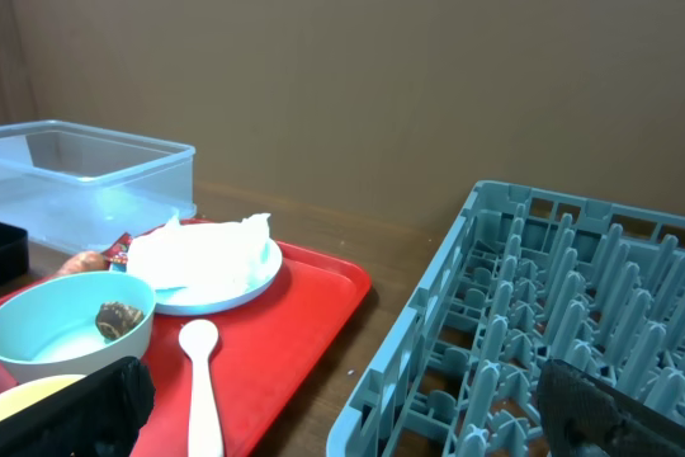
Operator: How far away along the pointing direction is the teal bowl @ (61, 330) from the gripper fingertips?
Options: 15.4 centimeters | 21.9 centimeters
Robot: 21.9 centimeters
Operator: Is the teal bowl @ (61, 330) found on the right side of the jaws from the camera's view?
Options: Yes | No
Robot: No
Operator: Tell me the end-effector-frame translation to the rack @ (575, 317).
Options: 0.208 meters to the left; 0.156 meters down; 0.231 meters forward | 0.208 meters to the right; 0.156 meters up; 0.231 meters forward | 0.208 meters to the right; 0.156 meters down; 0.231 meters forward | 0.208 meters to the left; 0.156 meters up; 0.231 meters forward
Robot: 0.208 meters to the right; 0.156 meters down; 0.231 meters forward
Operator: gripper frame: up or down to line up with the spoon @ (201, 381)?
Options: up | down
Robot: down
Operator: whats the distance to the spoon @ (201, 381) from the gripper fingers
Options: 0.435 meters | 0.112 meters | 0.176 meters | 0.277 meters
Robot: 0.277 meters
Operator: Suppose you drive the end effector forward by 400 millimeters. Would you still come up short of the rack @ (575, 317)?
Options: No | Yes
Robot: No
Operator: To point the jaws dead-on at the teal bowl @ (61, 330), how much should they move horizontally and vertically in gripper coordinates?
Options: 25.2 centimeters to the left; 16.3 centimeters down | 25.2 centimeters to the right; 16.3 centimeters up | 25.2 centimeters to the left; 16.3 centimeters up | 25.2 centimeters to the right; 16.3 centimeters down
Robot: 25.2 centimeters to the left; 16.3 centimeters down
